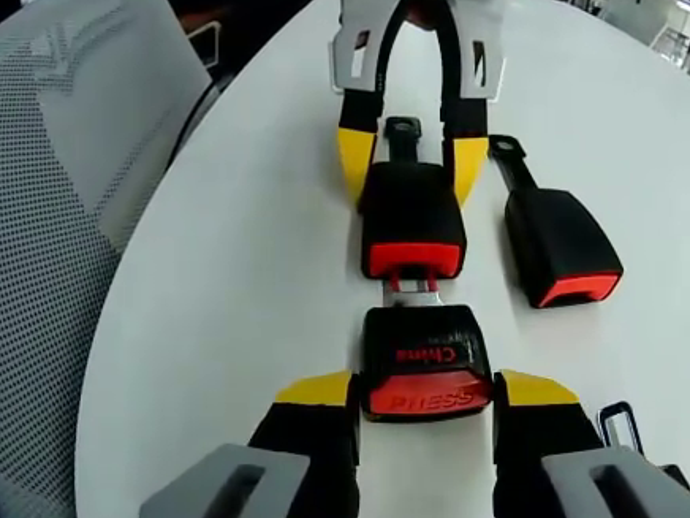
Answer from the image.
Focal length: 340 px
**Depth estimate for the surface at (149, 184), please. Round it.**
It's roughly 26 centimetres from the lens.

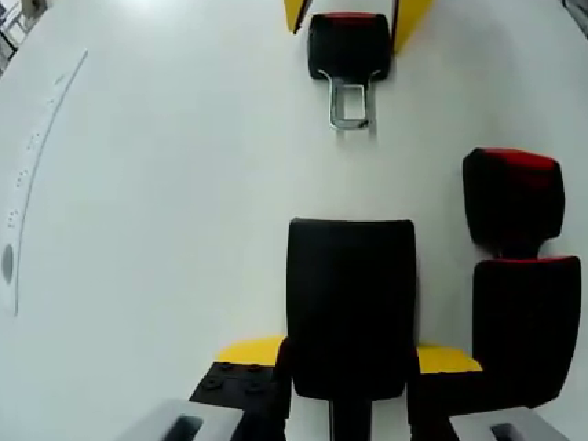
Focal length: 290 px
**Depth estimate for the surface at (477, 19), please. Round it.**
It's roughly 16 centimetres from the lens.

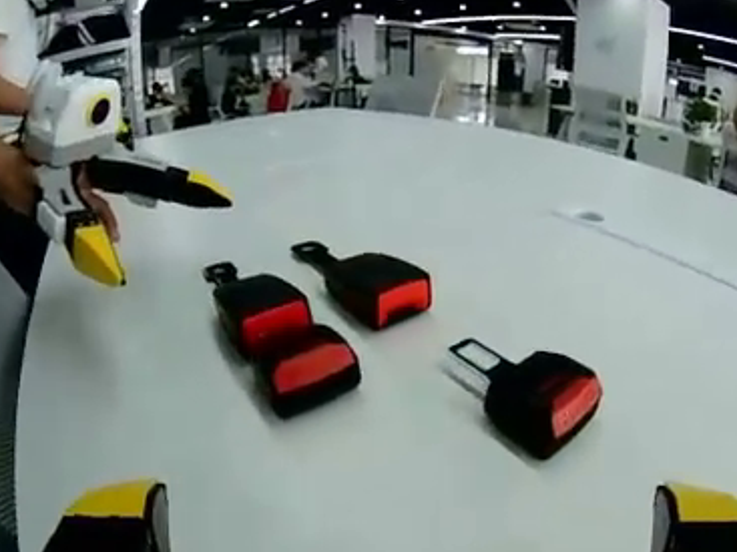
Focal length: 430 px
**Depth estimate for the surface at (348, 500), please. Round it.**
It's roughly 17 centimetres from the lens.

